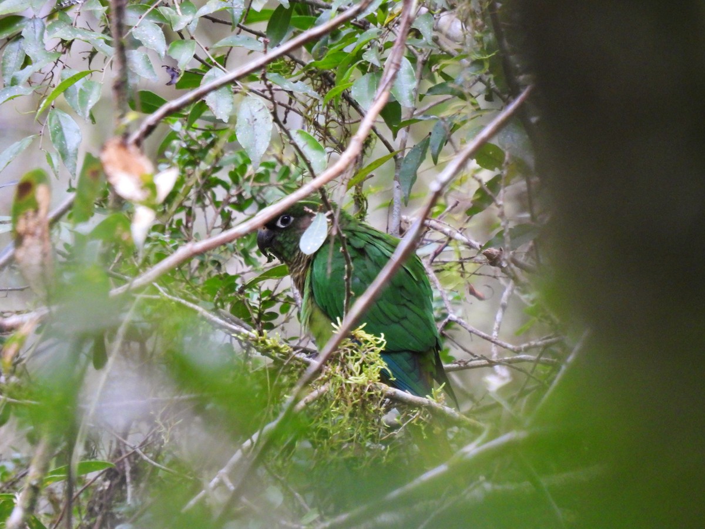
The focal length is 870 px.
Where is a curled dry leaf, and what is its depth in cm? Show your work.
Position in the image: (33, 231)
Opposite edges: (30, 172), (39, 295)
Apparent span = √((39 − 30)² + (295 − 172)²) = 123 px
Actual span ≈ 6.1 cm
Depth = focal length × actual span / apparent span = 870 × 6.1 / 123 = 43.1 cm
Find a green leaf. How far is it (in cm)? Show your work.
Position in the image: (254, 128)
Opposite edges: (251, 95), (256, 170)
Apparent span = √((256 − 251)² + (170 − 95)²) = 75 px
Actual span ≈ 5.6 cm
Depth = focal length × actual span / apparent span = 870 × 5.6 / 75 = 65.0 cm
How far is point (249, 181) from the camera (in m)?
0.865
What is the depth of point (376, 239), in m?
0.847
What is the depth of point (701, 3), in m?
0.380
